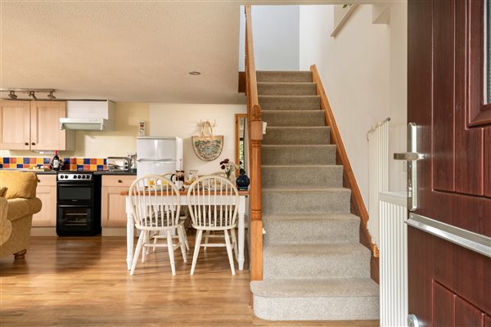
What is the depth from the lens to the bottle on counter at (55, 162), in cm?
605.9
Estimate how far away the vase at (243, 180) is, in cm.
396.3
